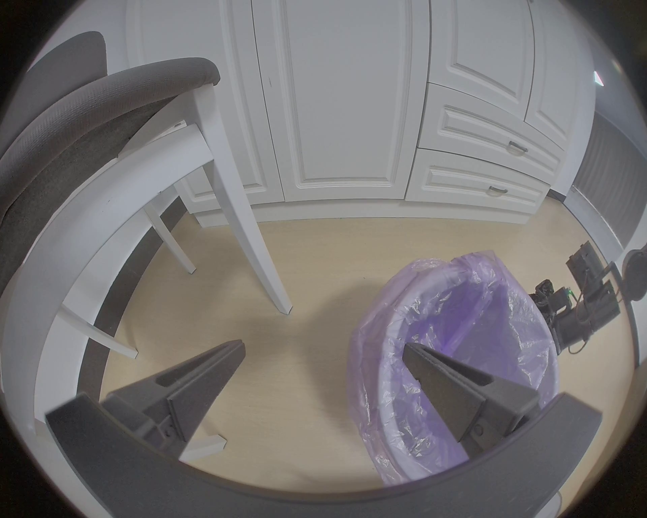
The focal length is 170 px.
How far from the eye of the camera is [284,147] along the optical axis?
421 millimetres

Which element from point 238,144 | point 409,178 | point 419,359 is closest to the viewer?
point 419,359

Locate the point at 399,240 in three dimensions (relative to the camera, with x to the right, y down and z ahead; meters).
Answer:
(0.248, -0.061, 0.541)

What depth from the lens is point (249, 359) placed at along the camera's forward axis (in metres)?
0.33

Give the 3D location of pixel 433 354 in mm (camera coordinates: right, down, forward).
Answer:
(54, 46, 70)

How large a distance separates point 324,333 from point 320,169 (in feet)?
1.45

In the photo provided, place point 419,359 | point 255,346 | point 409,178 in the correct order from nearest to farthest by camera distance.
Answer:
point 419,359
point 255,346
point 409,178

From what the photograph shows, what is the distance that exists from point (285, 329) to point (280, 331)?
0.01 meters

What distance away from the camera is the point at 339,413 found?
0.26 metres

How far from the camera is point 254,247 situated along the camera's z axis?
0.760ft

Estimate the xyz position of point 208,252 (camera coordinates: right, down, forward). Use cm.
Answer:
(-41.0, -2.4, 55.2)

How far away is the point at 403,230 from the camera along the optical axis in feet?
1.87

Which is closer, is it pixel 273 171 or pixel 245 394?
pixel 245 394

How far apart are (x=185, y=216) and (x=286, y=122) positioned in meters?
0.72

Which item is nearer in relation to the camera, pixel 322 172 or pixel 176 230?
pixel 322 172

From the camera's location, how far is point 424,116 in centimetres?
33.5

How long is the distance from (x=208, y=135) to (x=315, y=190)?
1.406 feet

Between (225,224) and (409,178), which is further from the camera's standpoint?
(225,224)

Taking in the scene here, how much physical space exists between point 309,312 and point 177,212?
83.0 cm

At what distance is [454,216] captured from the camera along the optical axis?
0.59 m

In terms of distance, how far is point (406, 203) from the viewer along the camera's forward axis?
1.848 ft

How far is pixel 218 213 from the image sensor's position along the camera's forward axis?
0.60m

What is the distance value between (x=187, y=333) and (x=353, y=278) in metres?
0.47
